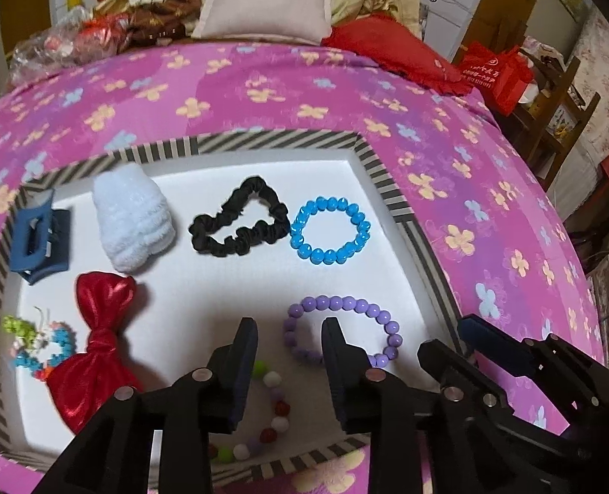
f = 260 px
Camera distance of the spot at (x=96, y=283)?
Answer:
approx. 129 mm
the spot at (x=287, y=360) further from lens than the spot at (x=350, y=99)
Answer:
no
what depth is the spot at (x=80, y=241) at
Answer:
approx. 152 mm
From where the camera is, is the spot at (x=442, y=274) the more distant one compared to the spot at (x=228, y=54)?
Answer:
no
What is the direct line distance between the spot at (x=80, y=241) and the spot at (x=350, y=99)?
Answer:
approx. 383 mm
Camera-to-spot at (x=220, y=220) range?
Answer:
approx. 177 mm
